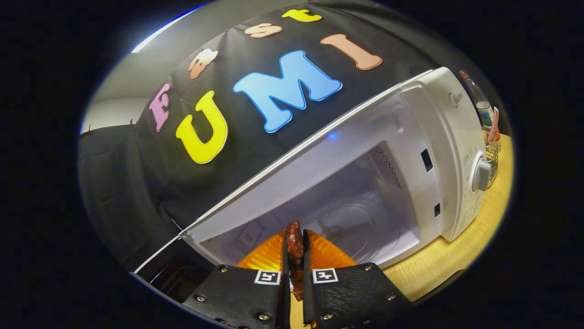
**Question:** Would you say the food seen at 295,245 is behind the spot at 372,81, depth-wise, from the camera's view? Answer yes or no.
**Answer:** No

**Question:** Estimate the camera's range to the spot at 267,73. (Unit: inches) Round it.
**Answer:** 17 inches

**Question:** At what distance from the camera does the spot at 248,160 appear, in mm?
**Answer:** 519 millimeters

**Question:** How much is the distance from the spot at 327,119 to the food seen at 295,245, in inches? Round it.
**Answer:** 17 inches

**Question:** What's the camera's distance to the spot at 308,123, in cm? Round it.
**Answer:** 46 centimeters

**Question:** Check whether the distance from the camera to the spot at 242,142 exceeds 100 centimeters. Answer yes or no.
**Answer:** No

